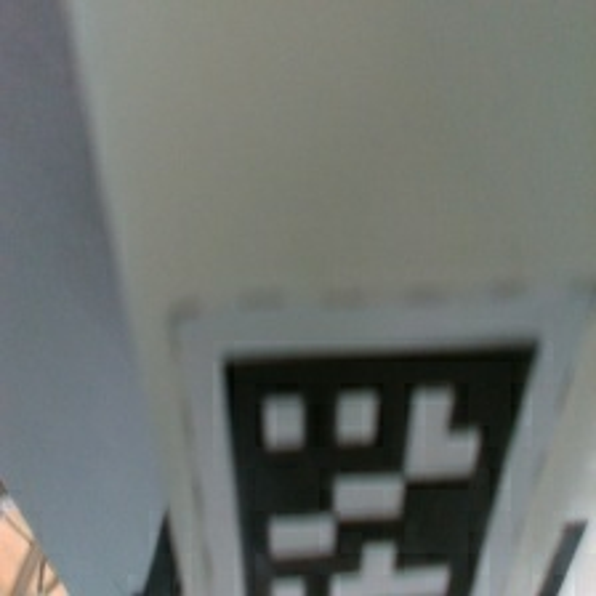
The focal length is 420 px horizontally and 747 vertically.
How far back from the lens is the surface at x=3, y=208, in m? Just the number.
0.143
